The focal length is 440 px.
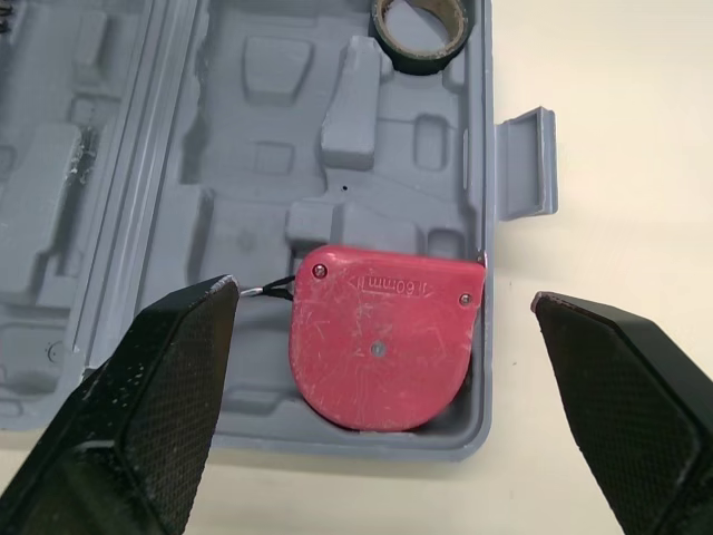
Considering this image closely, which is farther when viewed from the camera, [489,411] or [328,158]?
[328,158]

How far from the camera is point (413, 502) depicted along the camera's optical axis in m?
0.15

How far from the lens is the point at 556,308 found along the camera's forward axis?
0.09 m

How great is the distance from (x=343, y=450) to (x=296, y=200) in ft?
0.29

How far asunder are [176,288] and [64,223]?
0.05m

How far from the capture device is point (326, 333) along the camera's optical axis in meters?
0.14

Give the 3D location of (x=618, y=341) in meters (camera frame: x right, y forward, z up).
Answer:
(0.044, 0.072, -0.012)

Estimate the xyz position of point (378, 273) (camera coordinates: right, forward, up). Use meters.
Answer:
(0.006, 0.133, 0.000)

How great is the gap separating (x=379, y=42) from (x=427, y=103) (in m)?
0.03

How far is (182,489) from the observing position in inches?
2.69

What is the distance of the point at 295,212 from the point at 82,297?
73 mm

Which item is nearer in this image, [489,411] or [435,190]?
[489,411]

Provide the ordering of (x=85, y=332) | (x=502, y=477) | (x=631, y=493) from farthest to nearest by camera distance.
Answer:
(x=502, y=477)
(x=85, y=332)
(x=631, y=493)

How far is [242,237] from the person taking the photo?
0.518 feet

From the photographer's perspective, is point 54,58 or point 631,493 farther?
point 54,58

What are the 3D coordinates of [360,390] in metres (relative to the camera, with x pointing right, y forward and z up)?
(0.001, 0.136, -0.037)

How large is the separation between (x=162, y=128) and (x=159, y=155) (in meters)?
0.01

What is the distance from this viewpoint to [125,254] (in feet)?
0.46

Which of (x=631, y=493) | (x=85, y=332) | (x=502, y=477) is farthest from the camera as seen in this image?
(x=502, y=477)

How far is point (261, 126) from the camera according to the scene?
0.568 ft

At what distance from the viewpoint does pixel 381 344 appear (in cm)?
13.6

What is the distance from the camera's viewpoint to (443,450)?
0.14 metres

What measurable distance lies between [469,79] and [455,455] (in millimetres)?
139
